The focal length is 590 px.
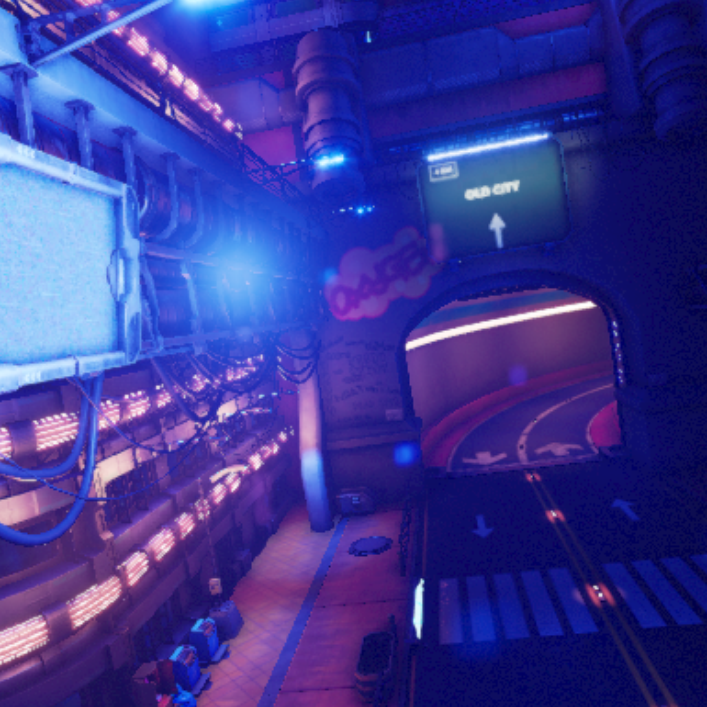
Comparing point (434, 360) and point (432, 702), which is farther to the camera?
point (434, 360)

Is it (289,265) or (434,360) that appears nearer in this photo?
(289,265)

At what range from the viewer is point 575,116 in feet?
109

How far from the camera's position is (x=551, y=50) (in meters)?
32.1

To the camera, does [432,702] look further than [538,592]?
No

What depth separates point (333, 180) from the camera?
2859 cm

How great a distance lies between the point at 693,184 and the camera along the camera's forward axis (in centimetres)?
3039

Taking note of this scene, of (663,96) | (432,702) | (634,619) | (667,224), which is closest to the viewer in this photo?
(432,702)

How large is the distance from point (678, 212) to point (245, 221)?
78.7 feet

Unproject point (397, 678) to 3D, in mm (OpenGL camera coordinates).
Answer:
(1327, -9619, -17408)

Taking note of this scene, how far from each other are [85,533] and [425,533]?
16821 millimetres

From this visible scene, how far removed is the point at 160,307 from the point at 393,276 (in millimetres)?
20388

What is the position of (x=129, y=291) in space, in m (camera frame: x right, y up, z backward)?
(-3.91, 1.10, -10.35)

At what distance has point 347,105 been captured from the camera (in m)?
30.1

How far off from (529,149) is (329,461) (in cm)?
2016

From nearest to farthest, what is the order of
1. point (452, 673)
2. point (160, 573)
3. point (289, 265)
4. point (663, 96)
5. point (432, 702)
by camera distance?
1. point (432, 702)
2. point (452, 673)
3. point (160, 573)
4. point (289, 265)
5. point (663, 96)

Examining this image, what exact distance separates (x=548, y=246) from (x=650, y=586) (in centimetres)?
1730

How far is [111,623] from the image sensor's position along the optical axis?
55.0 ft

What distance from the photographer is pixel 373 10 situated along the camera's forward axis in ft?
138

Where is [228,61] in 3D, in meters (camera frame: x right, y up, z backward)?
(-9.17, 21.59, -43.51)

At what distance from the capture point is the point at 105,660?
16.1 metres

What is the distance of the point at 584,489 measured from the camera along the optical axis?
3113 centimetres

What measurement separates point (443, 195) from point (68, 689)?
2664 cm
